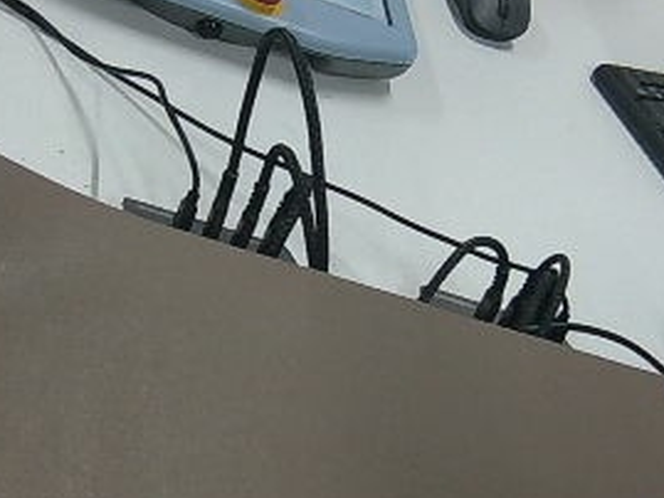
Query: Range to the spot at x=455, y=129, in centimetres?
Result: Its depth is about 80.5 centimetres.
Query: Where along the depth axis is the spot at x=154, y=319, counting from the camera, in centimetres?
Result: Maybe 39.9 centimetres.
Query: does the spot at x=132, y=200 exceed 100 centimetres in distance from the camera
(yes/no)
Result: no
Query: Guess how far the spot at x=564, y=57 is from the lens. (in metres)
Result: I'd estimate 0.974 metres.
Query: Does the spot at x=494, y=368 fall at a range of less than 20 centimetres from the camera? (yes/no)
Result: no
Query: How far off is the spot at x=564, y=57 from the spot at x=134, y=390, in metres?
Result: That's roughly 0.686 metres.
